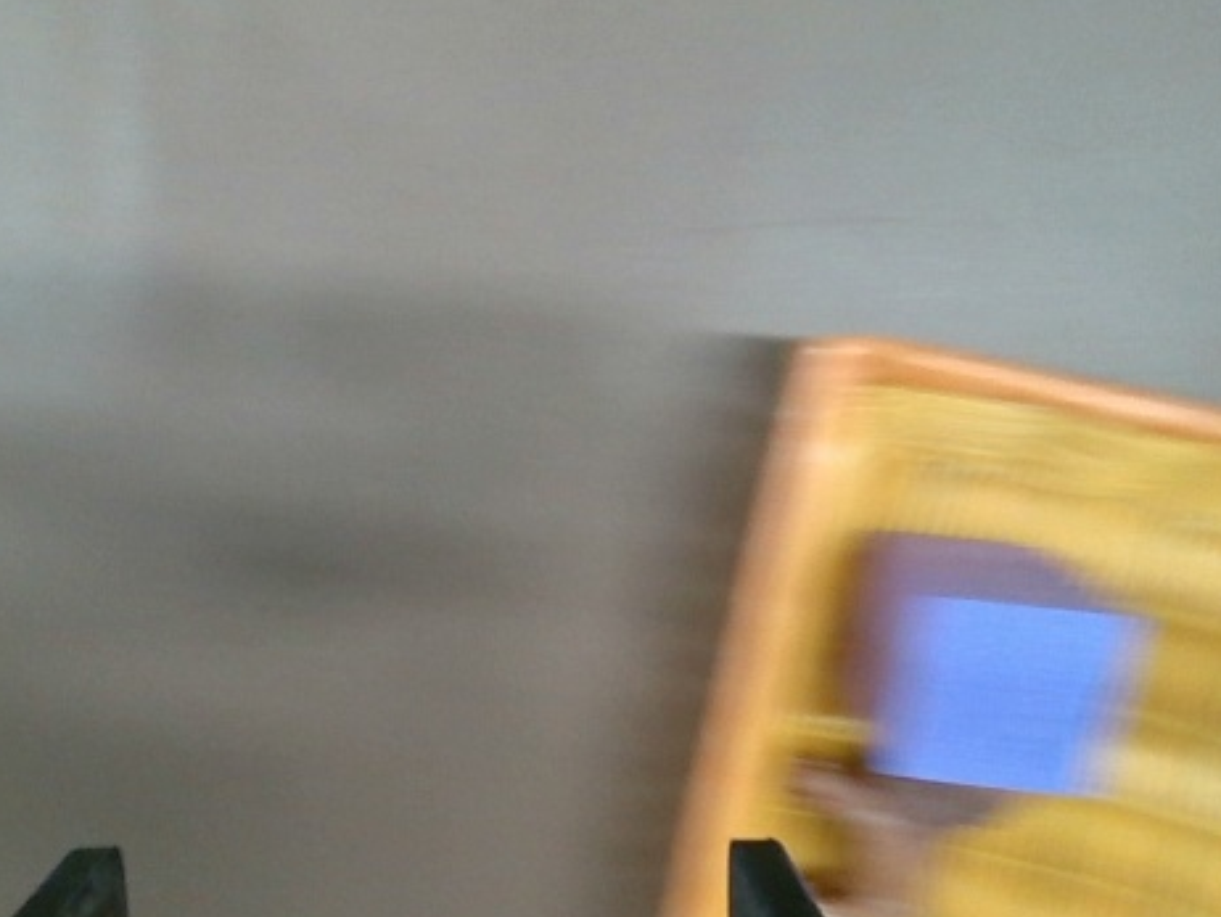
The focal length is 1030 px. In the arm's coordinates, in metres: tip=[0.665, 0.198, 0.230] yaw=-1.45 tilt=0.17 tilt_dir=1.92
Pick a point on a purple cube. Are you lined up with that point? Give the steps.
Purple cube: pixel (1005, 693)
Going straight down, the gripper lands at: (561, 557)
Offset right in the picture ~ 0.136 m
Offset up in the picture ~ -0.024 m
Picture right, in the arm's axes = (cos(yaw), sin(yaw)) = (cos(-1.45), sin(-1.45)) = (0.121, -0.993)
Picture up, in the arm's axes = (-sin(yaw), cos(yaw)) = (0.993, 0.121)
Move = offset right * picture right + offset up * picture up = 0.136 * (0.121, -0.993) + (-0.024) * (0.993, 0.121) = (-0.007, -0.138) m
New position = tip + move = (0.665, 0.198) + (-0.007, -0.138) = (0.658, 0.060) m
Distance to move = sqrt((-0.007)**2 + (-0.138)**2) = 0.138 m
Lined up (within 0.02 m)? 0.138 >= 0.02, so no
